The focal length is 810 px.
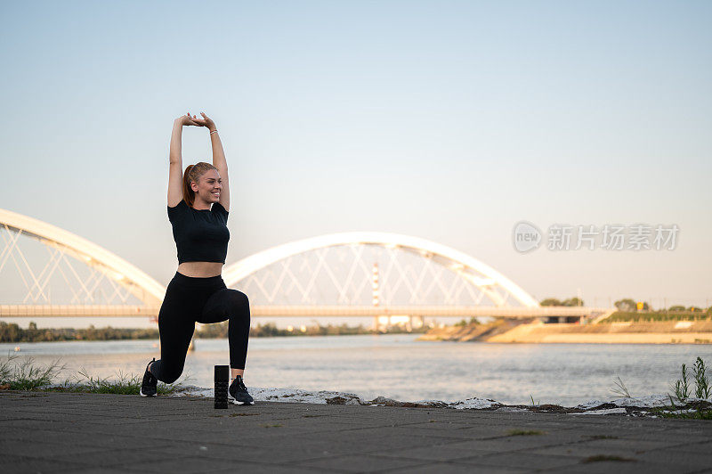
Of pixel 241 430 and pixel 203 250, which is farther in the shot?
pixel 203 250

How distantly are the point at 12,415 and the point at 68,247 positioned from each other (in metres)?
52.6

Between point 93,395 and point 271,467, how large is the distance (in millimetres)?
4186

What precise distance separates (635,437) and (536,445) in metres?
0.54

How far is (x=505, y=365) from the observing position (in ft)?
124

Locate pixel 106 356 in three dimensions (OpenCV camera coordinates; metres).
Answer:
(-15.40, 7.38, 50.12)

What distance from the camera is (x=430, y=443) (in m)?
3.47

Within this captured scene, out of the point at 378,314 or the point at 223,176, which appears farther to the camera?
the point at 378,314

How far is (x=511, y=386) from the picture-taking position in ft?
80.3

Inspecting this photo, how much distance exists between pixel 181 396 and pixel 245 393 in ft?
5.14

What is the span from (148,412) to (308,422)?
1.20 meters

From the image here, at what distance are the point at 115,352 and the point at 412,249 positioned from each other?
81.4 feet

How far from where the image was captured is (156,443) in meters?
3.50

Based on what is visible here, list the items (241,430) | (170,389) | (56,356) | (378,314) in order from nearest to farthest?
1. (241,430)
2. (170,389)
3. (56,356)
4. (378,314)

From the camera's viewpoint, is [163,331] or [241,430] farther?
[163,331]

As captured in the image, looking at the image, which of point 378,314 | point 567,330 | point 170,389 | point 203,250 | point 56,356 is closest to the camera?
point 203,250

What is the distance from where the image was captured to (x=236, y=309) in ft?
17.7

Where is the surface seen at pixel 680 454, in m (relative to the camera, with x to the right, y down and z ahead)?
(1.22, 0.82, 3.05)

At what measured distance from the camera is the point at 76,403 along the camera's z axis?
5668mm

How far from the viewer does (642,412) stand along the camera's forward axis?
16.1ft

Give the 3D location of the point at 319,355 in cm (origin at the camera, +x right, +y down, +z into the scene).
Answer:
(-251, 809, 5531)

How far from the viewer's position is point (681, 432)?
12.2 ft

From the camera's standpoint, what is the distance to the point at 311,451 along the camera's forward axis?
3.21 m
